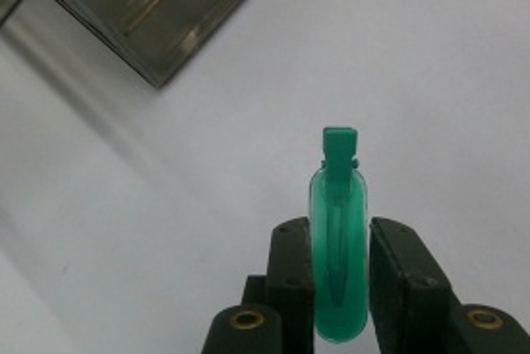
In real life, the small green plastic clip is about five centimetres long.
